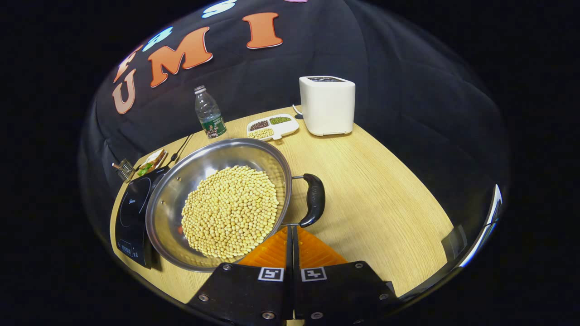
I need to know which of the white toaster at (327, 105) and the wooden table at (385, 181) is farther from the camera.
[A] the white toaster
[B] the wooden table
A
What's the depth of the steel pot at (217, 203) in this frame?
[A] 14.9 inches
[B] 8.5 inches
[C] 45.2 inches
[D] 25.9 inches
B
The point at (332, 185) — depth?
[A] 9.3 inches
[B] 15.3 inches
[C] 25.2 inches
A
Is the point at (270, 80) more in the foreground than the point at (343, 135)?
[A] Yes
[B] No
B
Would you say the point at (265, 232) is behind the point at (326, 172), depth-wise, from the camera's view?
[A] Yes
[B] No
B
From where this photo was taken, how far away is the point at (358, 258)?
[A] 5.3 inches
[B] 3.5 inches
A
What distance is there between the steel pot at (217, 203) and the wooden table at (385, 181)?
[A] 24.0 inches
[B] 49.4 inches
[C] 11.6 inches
C
